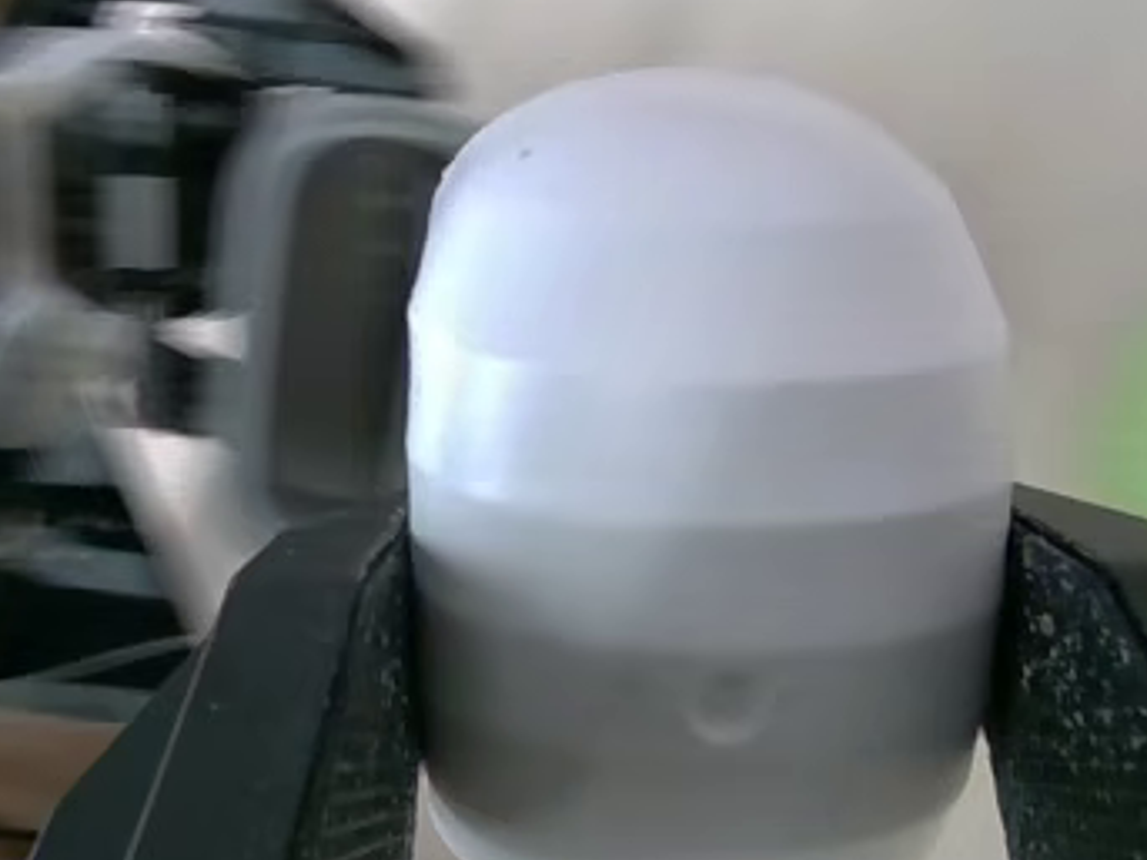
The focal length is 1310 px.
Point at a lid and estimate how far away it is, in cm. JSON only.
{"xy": [707, 527], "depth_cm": 7.9}
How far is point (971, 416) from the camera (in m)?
0.084
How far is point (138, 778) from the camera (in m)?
0.063
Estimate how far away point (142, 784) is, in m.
0.063
